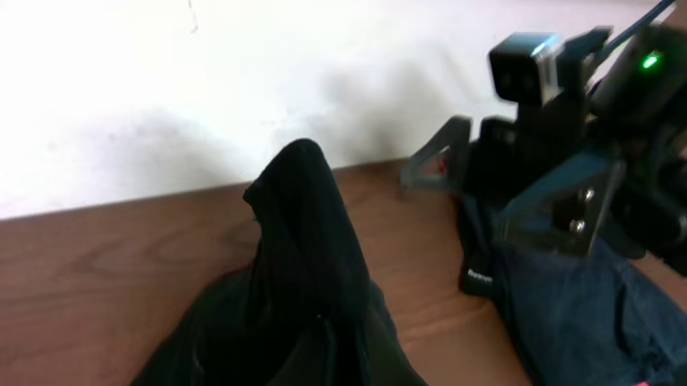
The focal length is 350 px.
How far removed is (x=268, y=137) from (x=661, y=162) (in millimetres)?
475

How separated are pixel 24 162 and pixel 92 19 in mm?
228

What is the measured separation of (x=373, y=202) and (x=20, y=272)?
0.54m

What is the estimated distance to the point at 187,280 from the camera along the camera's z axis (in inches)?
20.05

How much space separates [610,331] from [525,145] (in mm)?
533

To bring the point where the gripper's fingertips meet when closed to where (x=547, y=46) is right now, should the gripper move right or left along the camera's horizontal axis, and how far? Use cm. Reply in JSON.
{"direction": "right", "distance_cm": 12.5}

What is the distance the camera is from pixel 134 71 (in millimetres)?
394

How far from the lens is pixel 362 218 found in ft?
2.12

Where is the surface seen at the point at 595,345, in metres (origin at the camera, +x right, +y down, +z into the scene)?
(0.405, 0.248, 0.561)

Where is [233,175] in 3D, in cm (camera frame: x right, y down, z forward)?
(-19.5, -3.2, 60.4)

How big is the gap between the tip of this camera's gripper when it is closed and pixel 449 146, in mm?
219

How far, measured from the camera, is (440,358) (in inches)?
20.69

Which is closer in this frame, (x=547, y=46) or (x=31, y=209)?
(x=547, y=46)

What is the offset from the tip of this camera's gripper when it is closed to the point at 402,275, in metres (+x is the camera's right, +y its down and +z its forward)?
(0.096, 0.106, 0.500)

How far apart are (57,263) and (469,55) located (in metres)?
0.70

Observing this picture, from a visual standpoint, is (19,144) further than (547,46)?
Yes

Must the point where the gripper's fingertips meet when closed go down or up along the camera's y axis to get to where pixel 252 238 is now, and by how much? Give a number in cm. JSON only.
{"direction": "down", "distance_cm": 4.0}

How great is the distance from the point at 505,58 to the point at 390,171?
0.51 metres

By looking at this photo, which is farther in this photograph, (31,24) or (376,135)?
(376,135)

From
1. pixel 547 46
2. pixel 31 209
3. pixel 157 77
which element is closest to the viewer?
pixel 547 46

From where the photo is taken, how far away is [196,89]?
17.41 inches

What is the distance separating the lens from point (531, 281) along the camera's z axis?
59.3 centimetres

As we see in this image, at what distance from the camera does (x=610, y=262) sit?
678mm

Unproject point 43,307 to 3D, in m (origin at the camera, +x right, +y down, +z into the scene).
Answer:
(-0.393, 0.148, 0.448)

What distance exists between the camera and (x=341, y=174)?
2.292ft

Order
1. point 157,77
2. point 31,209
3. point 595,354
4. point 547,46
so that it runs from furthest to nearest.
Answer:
point 595,354 > point 31,209 > point 157,77 > point 547,46

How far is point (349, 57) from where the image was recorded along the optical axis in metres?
0.49
